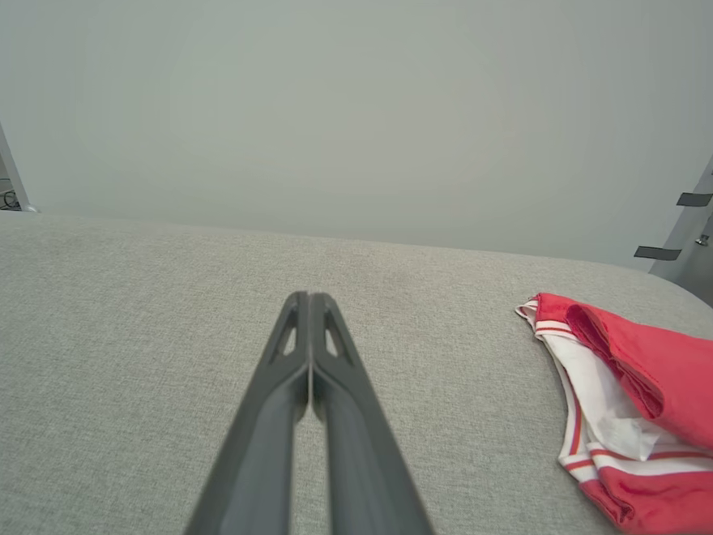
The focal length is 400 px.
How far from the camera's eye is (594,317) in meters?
0.311

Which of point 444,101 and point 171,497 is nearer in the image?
point 171,497

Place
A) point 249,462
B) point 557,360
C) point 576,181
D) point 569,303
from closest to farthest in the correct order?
point 249,462
point 557,360
point 569,303
point 576,181

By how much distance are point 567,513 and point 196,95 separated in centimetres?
66.6

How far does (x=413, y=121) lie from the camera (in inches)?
23.85

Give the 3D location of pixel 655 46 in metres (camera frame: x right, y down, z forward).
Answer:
(0.372, -0.276, 0.536)

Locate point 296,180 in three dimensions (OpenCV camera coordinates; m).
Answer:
(-0.102, -0.148, 0.669)

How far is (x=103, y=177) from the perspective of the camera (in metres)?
0.696

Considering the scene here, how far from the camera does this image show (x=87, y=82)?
0.602 meters

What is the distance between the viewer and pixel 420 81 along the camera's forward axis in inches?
22.66

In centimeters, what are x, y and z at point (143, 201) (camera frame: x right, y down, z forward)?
(-41.2, -12.8, 71.6)

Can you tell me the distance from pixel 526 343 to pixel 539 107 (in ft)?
1.284

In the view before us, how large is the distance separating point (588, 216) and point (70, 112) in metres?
0.885

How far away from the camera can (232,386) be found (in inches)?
10.22

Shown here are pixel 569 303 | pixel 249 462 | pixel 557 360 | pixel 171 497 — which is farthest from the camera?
pixel 569 303

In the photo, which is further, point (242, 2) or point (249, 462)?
point (242, 2)

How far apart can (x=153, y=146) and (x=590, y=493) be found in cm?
72.6

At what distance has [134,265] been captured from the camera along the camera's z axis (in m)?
0.371

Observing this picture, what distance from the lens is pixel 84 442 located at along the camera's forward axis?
212mm

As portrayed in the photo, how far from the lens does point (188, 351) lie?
0.280m

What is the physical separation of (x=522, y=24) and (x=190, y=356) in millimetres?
560

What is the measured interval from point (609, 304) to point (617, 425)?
0.645ft

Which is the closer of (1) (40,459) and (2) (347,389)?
(2) (347,389)
